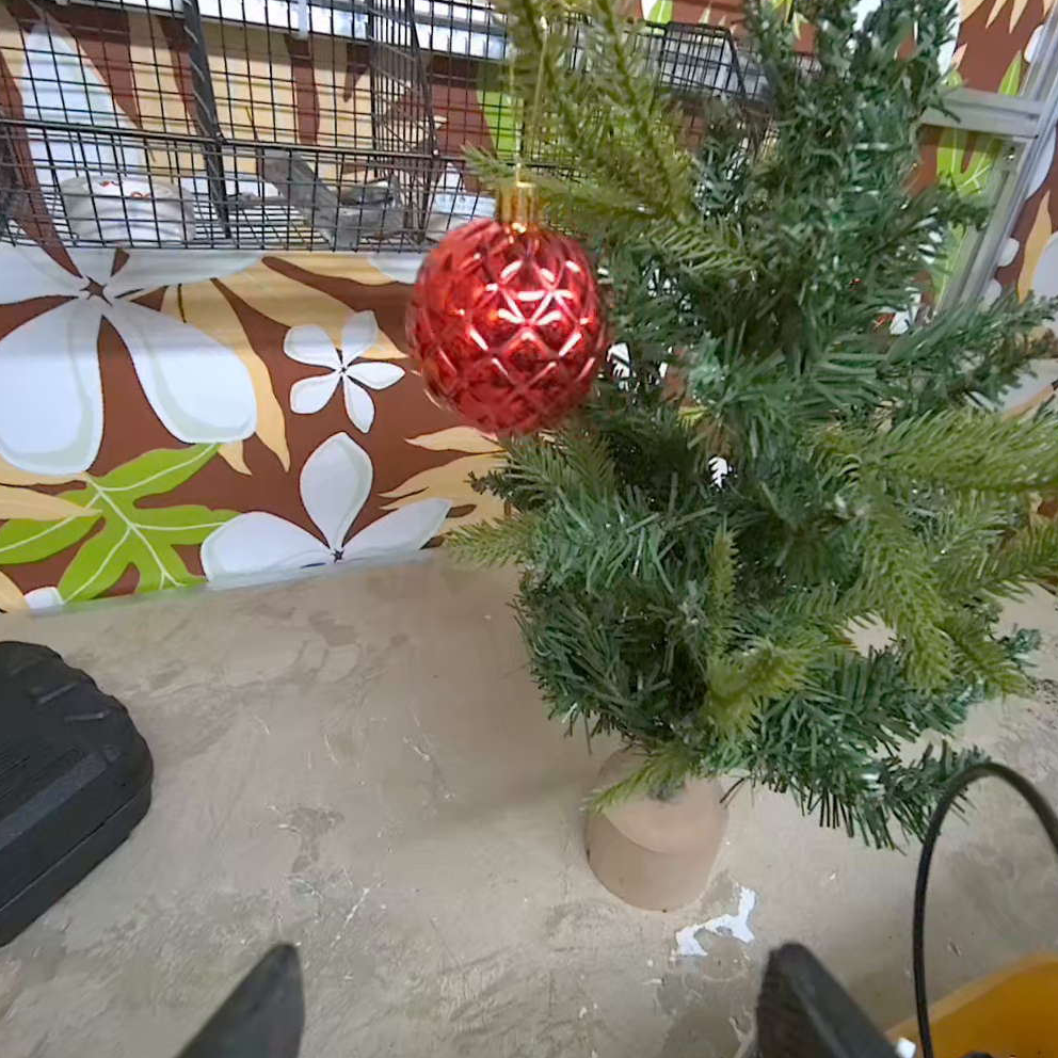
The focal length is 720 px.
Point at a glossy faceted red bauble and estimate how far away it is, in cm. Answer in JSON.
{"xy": [502, 316], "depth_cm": 18.5}
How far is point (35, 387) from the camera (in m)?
0.51
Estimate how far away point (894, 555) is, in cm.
21.9
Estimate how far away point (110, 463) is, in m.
0.56
